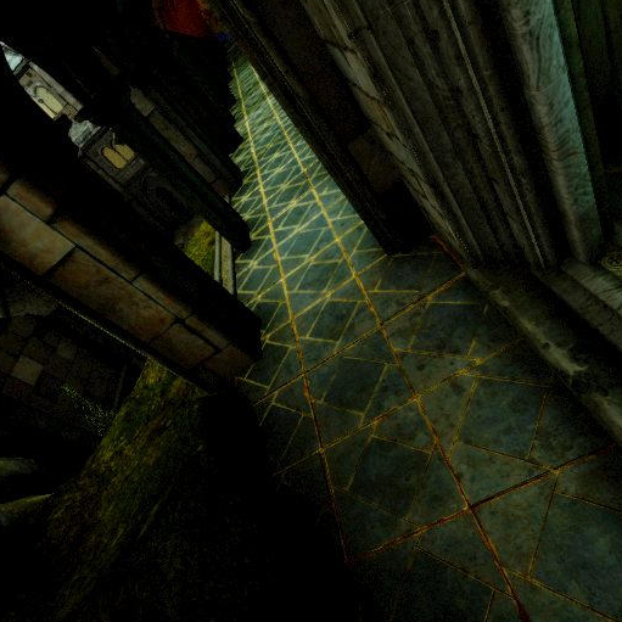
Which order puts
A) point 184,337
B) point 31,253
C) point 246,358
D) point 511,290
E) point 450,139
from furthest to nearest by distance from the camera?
point 246,358, point 184,337, point 31,253, point 511,290, point 450,139

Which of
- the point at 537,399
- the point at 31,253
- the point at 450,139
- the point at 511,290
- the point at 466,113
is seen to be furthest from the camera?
the point at 31,253

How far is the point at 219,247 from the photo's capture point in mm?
7949

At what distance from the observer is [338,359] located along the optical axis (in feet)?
14.0

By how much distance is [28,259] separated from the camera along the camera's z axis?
362cm

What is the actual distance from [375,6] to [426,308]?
2621mm

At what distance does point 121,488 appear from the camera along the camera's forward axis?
13.6 ft

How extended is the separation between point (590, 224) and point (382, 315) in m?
2.12

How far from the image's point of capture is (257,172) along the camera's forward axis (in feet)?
30.9

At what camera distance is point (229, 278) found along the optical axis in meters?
6.87

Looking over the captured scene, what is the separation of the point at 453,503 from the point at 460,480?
166 millimetres

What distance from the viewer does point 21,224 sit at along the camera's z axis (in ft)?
11.2

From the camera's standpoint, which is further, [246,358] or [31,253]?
[246,358]

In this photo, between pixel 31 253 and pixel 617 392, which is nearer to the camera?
pixel 617 392

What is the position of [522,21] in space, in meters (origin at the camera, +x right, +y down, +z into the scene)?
(0.90, -1.23, 1.65)

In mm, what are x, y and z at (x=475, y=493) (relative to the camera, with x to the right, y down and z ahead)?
(1133, 1262, 2784)

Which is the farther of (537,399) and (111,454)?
(111,454)

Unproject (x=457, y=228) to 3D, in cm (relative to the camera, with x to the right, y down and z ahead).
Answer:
(116, -66, 315)

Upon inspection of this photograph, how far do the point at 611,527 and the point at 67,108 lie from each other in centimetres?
3404

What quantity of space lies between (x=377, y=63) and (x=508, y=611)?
3289mm

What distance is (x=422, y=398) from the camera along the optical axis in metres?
3.42

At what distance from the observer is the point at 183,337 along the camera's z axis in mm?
4579

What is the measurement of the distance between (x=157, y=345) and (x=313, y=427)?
2100 millimetres
